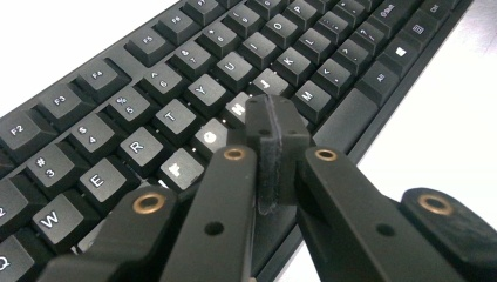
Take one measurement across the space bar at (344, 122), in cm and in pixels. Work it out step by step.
Physical span ≈ 1.6 cm
Endpoints: (333, 113), (359, 134)
Apparent span = √((359 − 333)² + (134 − 113)²) = 33 px
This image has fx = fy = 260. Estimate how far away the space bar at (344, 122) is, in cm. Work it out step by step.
Depth = focal length × physical span ÷ apparent span = 260 × 1.6 ÷ 33 = 12.6 cm
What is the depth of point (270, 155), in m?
0.081
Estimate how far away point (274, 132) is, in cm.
8.2
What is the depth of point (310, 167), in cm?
7.1
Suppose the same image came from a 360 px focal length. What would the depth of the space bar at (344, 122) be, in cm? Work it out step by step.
Depth = focal length × physical span ÷ apparent span = 360 × 1.6 ÷ 33 = 17.5 cm
